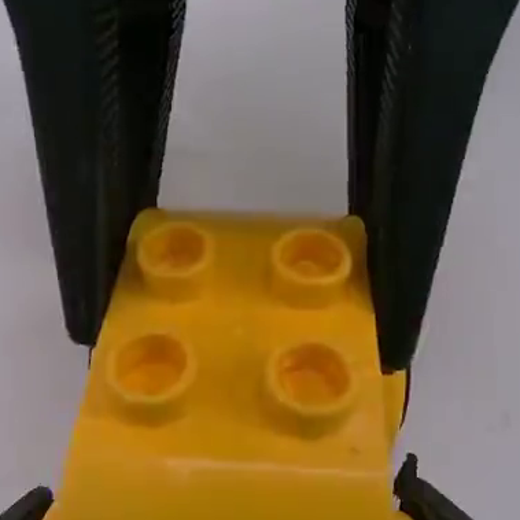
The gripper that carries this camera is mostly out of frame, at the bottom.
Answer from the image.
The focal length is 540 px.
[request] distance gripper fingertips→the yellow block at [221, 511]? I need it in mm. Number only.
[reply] 45
